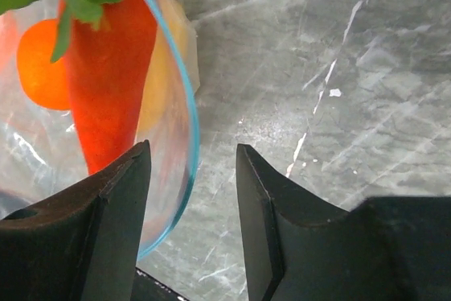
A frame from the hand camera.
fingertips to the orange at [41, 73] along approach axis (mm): 113
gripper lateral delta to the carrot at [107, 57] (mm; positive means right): -38
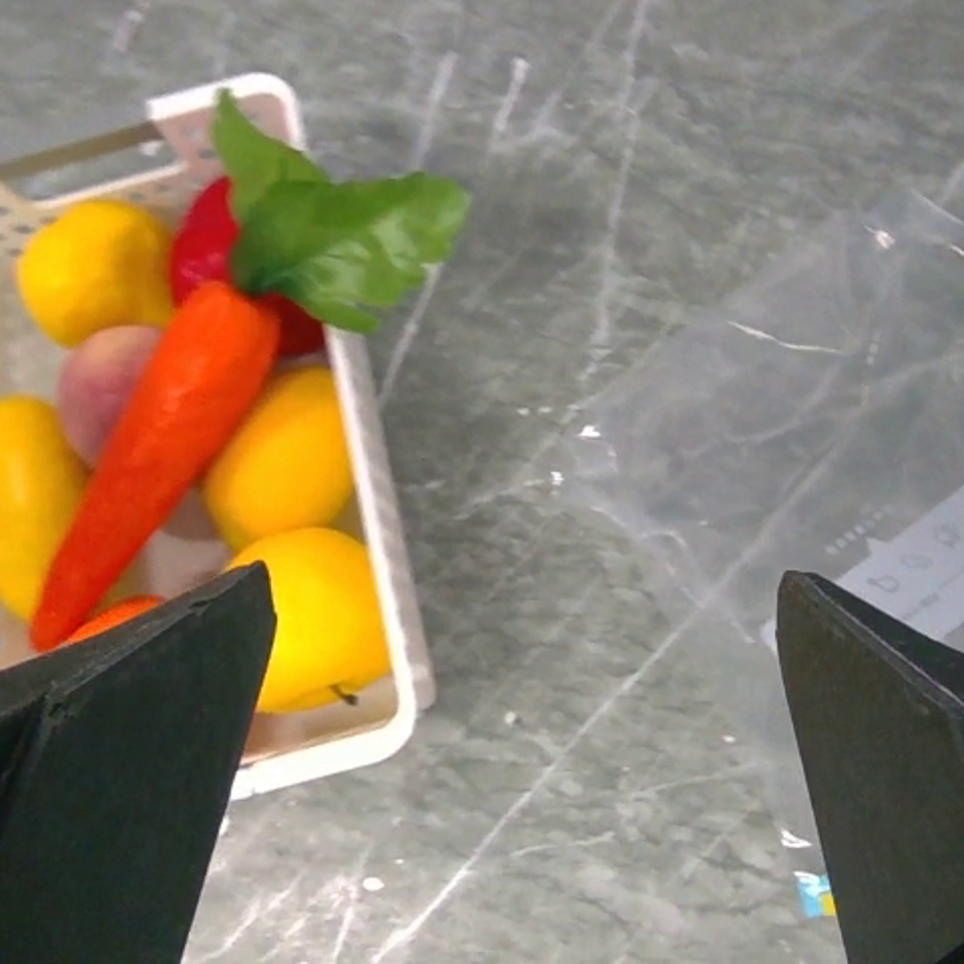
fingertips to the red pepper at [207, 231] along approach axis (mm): 245
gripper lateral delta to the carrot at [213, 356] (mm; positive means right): -130
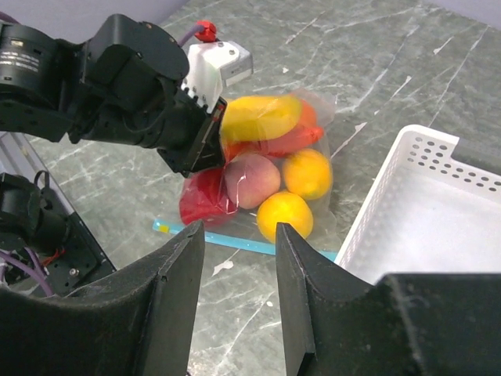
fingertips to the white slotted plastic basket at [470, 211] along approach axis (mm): 179
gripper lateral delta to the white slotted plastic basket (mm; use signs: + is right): 288
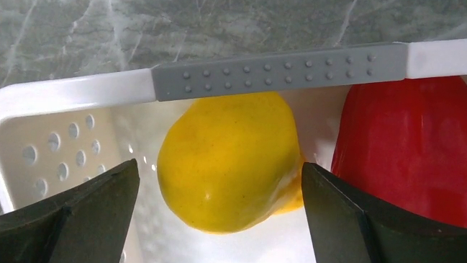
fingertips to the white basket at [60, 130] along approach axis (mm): 8
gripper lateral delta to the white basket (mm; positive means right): -72
